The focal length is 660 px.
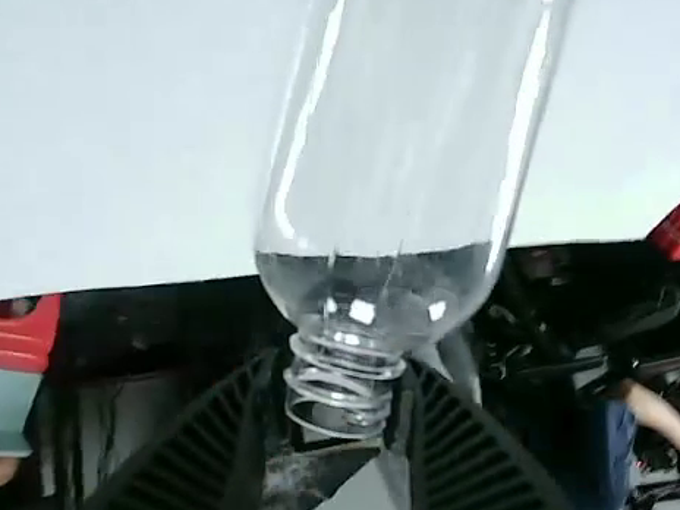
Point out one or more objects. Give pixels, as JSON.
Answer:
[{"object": "clear bottle", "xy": [415, 126]}]

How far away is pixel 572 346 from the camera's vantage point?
0.939 metres

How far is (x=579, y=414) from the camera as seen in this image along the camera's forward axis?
3.081 ft

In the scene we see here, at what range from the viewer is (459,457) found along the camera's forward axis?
0.333 ft

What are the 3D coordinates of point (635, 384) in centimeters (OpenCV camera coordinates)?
(41.0, 18.0, 90.7)

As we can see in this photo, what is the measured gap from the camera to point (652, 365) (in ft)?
2.980

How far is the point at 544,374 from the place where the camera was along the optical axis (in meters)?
0.941

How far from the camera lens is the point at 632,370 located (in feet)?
3.003

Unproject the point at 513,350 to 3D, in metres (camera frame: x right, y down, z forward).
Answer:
(0.250, 0.138, 0.942)

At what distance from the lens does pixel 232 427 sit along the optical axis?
10.8cm

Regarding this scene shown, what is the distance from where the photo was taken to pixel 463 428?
0.354ft
